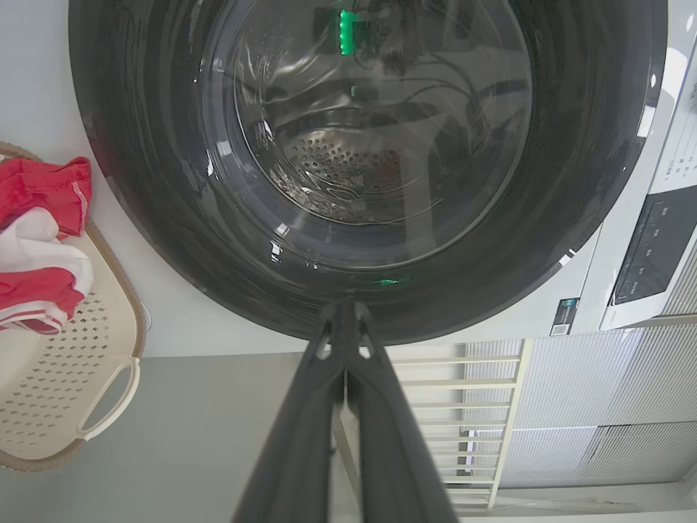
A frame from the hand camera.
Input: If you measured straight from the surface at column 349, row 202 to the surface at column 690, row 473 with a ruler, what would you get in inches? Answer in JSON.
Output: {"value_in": 122.2}
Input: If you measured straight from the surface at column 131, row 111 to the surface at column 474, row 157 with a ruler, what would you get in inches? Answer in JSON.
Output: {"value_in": 13.1}
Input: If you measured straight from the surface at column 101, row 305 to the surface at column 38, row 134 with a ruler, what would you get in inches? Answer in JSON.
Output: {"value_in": 8.9}
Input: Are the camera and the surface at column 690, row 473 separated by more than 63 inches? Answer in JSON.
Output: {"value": true}
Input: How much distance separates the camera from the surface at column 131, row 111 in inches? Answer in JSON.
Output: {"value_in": 12.8}
